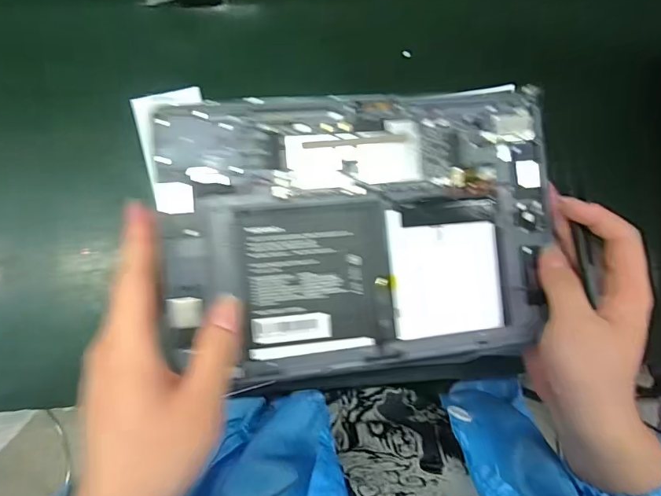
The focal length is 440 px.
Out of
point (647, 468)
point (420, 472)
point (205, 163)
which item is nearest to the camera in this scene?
point (205, 163)

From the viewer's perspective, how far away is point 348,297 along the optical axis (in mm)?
279

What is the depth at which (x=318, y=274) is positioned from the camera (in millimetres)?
275

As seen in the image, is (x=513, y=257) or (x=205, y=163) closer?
(x=205, y=163)

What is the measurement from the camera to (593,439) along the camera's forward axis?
29.1 centimetres

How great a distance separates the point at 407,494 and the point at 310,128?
0.835ft

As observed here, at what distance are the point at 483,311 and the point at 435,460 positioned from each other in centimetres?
12.7

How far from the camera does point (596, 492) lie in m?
0.31

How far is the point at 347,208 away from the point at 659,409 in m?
0.70

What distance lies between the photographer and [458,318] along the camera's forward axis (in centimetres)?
29.7

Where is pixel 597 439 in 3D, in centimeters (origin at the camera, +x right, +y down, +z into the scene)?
(16.9, 12.1, 29.0)

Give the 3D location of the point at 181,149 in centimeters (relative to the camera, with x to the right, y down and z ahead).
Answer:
(-8.9, -5.8, 25.8)

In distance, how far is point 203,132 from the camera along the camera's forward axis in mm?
260

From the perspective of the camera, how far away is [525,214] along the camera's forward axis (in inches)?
12.37

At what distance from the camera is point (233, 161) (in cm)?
26.5

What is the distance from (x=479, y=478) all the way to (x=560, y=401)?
2.91 inches

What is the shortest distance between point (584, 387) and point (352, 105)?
22.6cm

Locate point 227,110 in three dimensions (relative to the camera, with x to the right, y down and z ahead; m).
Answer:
(-0.063, -0.083, 0.266)

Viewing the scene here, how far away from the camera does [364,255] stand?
283 millimetres

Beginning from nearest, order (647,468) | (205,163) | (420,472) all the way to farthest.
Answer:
(205,163)
(647,468)
(420,472)

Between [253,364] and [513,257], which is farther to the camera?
[513,257]

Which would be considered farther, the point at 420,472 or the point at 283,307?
the point at 420,472
